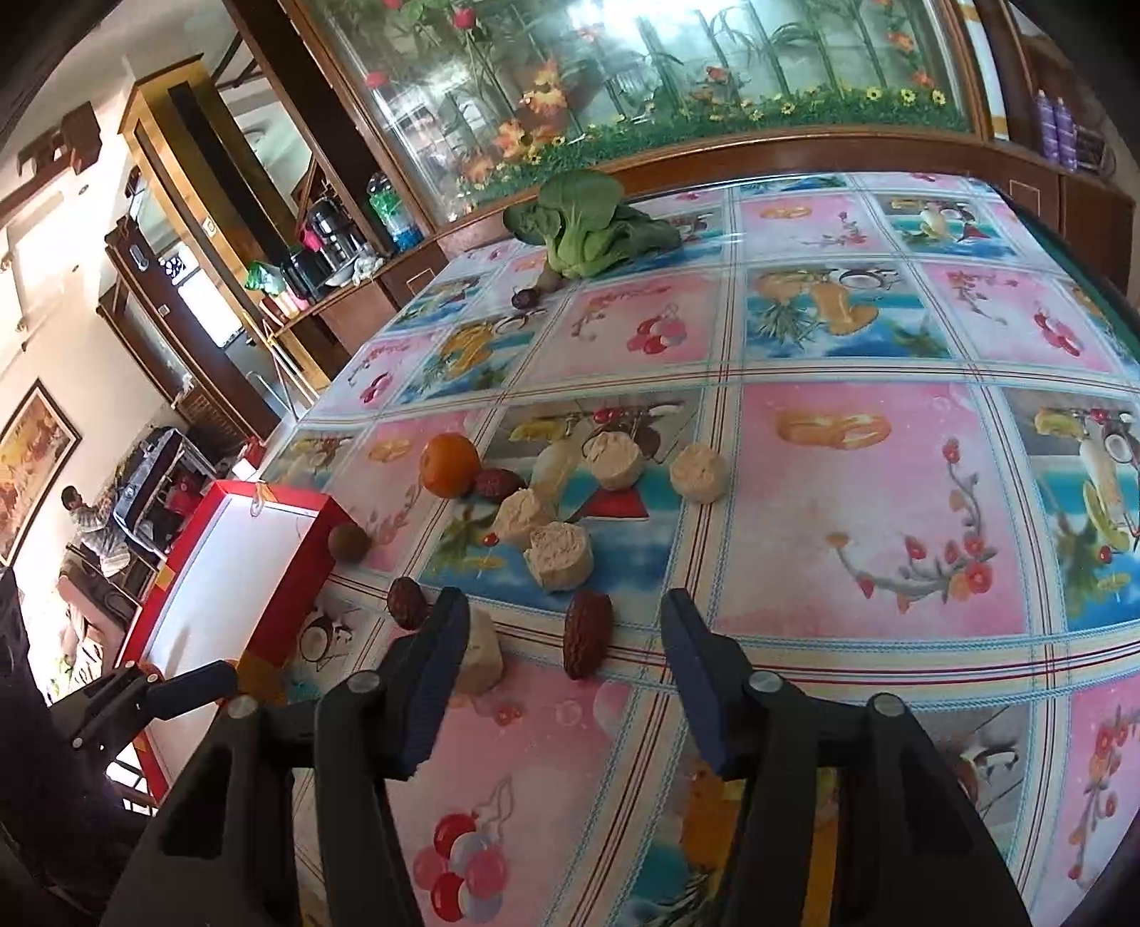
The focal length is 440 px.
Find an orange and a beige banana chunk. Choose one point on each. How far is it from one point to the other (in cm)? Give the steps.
Orange: at (449, 465), depth ≈ 21.1 cm
Beige banana chunk: at (560, 558), depth ≈ 15.7 cm
Difference across the image ≈ 6.6 cm
Depth difference = 21.1 − 15.7 = 5.4 cm
Distance = √(difference across the image² + depth difference²) = √(6.6² + 5.4²) = 8.5 cm
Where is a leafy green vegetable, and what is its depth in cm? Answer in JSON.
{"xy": [583, 223], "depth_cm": 32.3}
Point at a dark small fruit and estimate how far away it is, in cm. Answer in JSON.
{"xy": [410, 610], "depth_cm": 17.4}
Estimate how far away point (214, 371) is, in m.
2.528
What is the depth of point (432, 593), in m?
0.192
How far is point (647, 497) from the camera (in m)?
0.179
